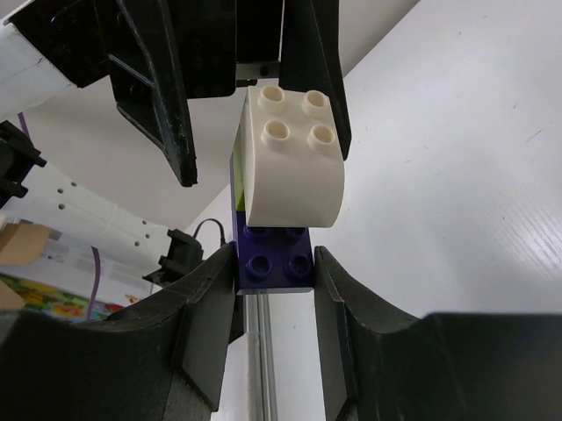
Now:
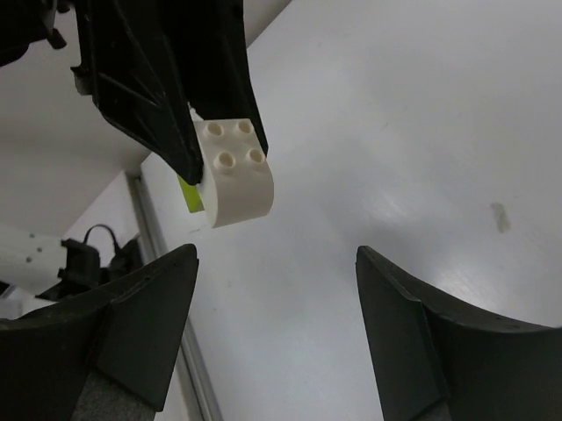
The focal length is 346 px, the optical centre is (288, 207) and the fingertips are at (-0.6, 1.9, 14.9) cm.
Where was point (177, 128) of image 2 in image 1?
[164, 107]
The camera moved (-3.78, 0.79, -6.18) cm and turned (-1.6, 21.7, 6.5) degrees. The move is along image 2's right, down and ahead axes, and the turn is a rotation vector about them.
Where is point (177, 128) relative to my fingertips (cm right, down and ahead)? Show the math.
Match in image 1: (164, 107)
Lens distortion: small
Without the rotation = (164, 107) rotated by (1.6, -21.7, -6.5) degrees = (-35, 96)
Disparity in x = -35 − 177 = -212 px
Pixels from centre = -35 − 288 = -323 px
Depth = (focal length × move right − pixels from centre × move ahead) / disparity = (346 × (-3.78) − (-323) × (-6.18)) / (-212) = (-1307.88 − 1996.14) / (-212) = -3304.02 / (-212) = 15.6 cm
Right of the camera = (x − centre x) × depth / focal length = (177 − 288) × 15.6 / 346 = -5.0 cm
Down from the camera = (y − centre y) × depth / focal length = (128 − 207) × 15.6 / 346 = -3.6 cm
Offset = (right, down, depth) − fingertips = (-5.0, -3.6, 15.6) − (-0.6, 1.9, 14.9) = (-4.4, -5.5, 0.7) cm
Is that point where the fingertips would close? no
